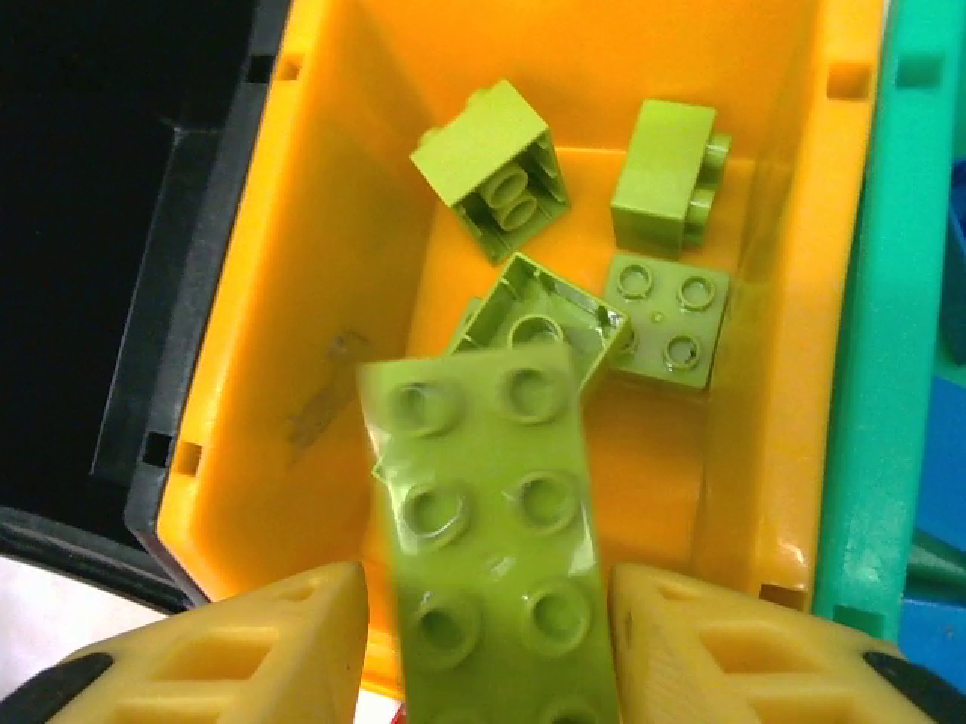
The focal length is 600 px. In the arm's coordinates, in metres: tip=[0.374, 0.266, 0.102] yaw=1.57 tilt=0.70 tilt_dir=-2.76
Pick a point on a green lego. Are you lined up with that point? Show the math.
Green lego: at (483, 500)
Going straight down, the gripper lands at: (487, 592)
Offset right in the picture ≈ 0.004 m
Offset up in the picture ≈ 0.015 m
Picture right, in the arm's axes = (cos(yaw), sin(yaw)) = (cos(1.57), sin(1.57)) = (0.001, 1.000)
Picture up, in the arm's axes = (-sin(yaw), cos(yaw)) = (-1.000, 0.001)
Move = offset right · picture right + offset up · picture up = 0.004 · (0.001, 1.000) + 0.015 · (-1.000, 0.001) = (-0.015, 0.004) m
Target = tip + move = (0.374, 0.266) + (-0.015, 0.004) = (0.359, 0.270) m
Length of the move = √((-0.015)² + 0.004²) = 0.016 m
Lined up (within 0.02 m)? 0.016 < 0.02, so yes
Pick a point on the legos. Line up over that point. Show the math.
Legos: at (491, 528)
Going straight down, the gripper lands at: (487, 592)
Offset right in the picture ≈ 0.005 m
Offset up in the picture ≈ 0.011 m
Picture right, in the arm's axes = (cos(yaw), sin(yaw)) = (cos(1.57), sin(1.57)) = (0.001, 1.000)
Picture up, in the arm's axes = (-sin(yaw), cos(yaw)) = (-1.000, 0.001)
Move = offset right · picture right + offset up · picture up = 0.005 · (0.001, 1.000) + 0.011 · (-1.000, 0.001) = (-0.011, 0.005) m
Target = tip + move = (0.374, 0.266) + (-0.011, 0.005) = (0.363, 0.271) m
Length of the move = √((-0.011)² + 0.005²) = 0.012 m
Lined up before moving (within 0.02 m)? 0.012 < 0.02, so yes
